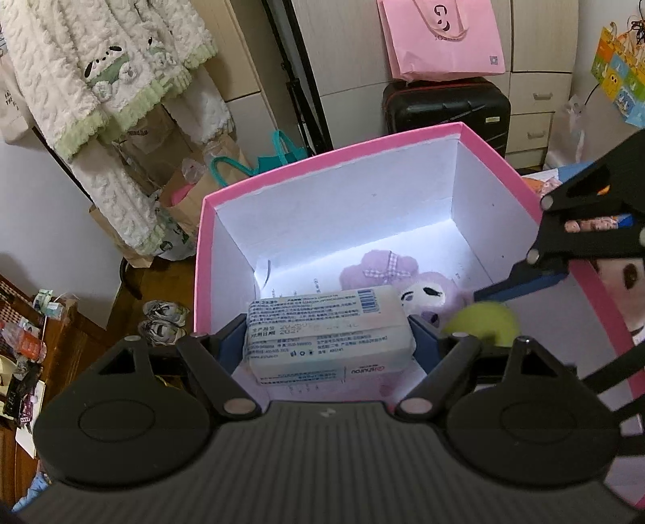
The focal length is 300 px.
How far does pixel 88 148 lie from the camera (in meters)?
0.46

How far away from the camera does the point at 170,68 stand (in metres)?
0.59

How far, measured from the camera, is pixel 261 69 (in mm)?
873

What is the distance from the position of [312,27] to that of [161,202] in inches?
27.43

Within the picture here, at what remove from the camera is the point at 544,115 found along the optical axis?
89.0 cm

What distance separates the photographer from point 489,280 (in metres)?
0.23

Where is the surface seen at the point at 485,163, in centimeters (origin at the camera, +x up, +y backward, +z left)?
(6.1, -18.7, -11.3)

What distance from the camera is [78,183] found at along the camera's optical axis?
2.888 ft

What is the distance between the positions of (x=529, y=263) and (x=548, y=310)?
6.0 cm

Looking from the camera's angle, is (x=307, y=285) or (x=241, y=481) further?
(x=307, y=285)

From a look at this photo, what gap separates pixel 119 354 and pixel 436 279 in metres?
0.20

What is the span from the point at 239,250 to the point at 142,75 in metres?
0.57

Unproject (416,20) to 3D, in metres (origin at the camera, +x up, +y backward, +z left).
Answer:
(0.583, -0.579, -0.231)

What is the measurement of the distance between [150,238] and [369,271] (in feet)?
2.15

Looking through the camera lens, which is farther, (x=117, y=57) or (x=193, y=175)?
(x=193, y=175)

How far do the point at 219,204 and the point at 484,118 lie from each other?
2.477 feet

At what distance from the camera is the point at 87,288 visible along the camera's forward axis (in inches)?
36.91

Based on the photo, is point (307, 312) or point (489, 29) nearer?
point (307, 312)

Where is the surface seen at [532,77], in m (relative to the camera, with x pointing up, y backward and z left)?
(0.623, -0.767, -0.752)

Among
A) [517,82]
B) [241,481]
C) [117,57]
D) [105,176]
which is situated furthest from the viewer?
[517,82]

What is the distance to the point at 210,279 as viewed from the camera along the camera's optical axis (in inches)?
6.78

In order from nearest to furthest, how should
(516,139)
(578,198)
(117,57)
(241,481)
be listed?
1. (241,481)
2. (578,198)
3. (117,57)
4. (516,139)

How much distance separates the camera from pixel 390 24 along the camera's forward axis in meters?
0.59
